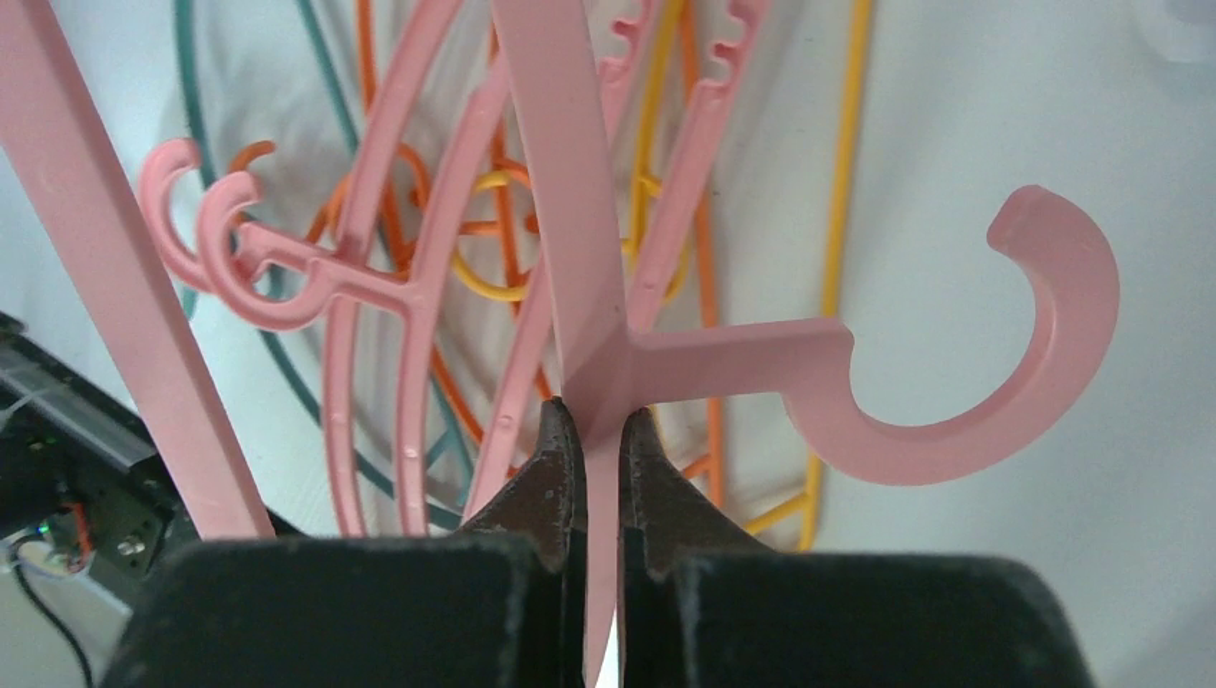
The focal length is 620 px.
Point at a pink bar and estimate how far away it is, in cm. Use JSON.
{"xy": [56, 142], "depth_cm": 11.8}
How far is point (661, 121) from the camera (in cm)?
26.9
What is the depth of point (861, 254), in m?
0.277
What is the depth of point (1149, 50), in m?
0.233
